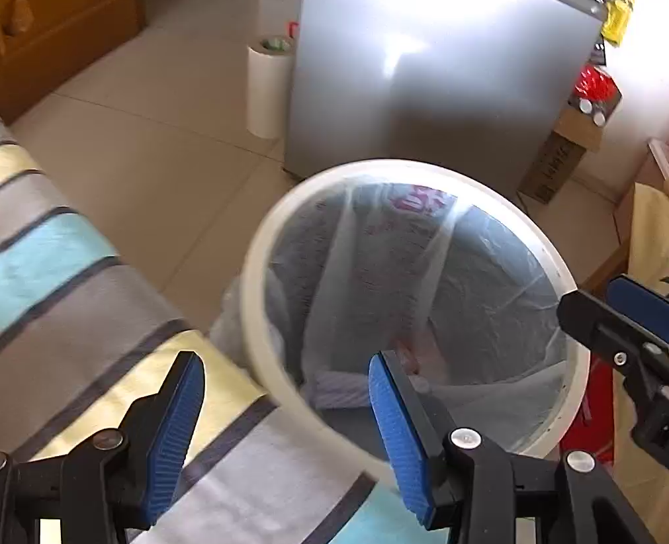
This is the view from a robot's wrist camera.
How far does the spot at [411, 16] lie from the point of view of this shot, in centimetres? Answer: It's about 53.5 cm away.
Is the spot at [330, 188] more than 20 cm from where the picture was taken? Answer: Yes
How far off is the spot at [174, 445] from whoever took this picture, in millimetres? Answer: Somewhere near 82 mm.
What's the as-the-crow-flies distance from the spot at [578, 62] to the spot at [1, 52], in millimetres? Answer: I get 1404 mm.
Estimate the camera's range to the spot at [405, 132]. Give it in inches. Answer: Estimated at 28.1 in.
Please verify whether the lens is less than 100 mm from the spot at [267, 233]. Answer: No
